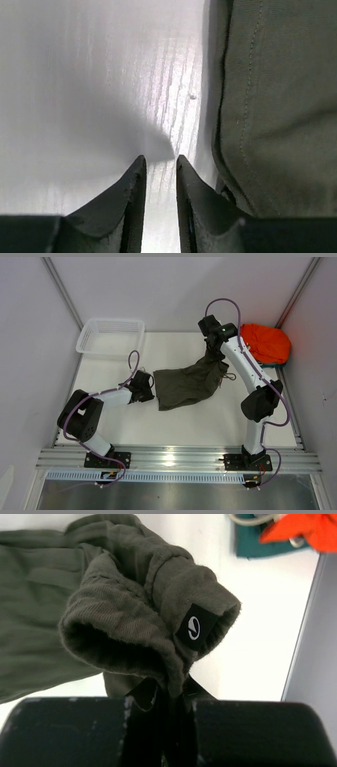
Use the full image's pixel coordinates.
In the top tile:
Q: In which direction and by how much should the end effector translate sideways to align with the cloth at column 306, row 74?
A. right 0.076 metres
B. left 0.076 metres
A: A
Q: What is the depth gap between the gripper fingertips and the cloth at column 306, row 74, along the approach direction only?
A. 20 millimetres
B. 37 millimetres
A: B
